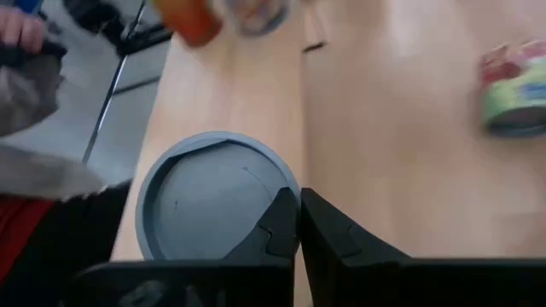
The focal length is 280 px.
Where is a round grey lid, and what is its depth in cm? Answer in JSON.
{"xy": [215, 180], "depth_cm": 11.3}
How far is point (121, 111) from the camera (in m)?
2.042
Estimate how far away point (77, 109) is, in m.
2.101
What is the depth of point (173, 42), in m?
0.395
